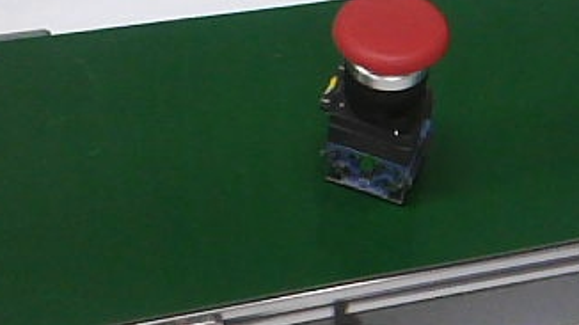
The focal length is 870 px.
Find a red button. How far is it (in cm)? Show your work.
Pixel: (393, 32)
Edge pixels: (333, 33), (448, 33)
Apparent size = 448 - 333 = 115 px
Actual size ≈ 3.8 cm
Distance from the camera = focal length * actual size / apparent size = 870 * 3.8 / 115 = 28.7 cm
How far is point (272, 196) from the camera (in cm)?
33.8
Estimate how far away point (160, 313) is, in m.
0.306
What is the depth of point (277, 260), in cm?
32.1
